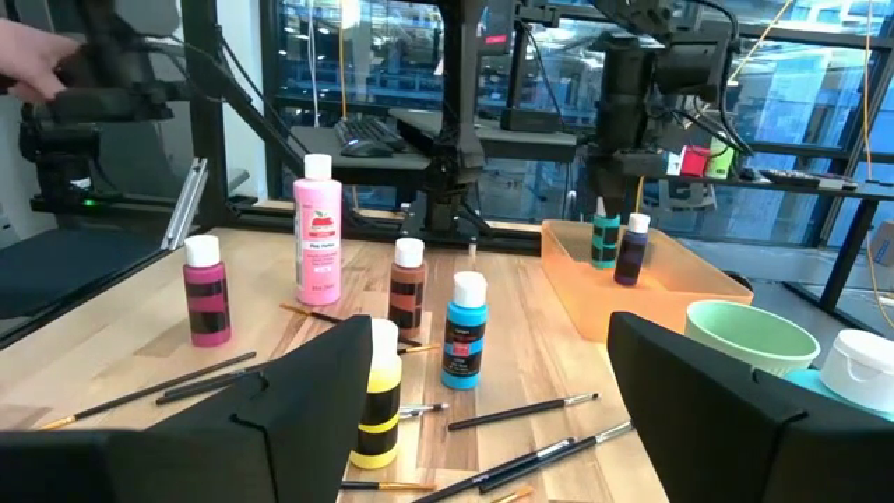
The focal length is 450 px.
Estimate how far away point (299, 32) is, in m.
3.102
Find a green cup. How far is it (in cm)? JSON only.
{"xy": [734, 327], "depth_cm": 35.1}
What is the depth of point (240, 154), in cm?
214.8
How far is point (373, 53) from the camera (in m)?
3.159
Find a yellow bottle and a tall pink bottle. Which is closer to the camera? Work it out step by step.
Yellow bottle: pixel (373, 453), depth ≈ 29.8 cm
Tall pink bottle: pixel (317, 189), depth ≈ 46.7 cm
Comparison: 29.8 < 46.7
Closer to the camera: yellow bottle
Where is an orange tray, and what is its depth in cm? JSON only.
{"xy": [680, 280], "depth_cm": 60.3}
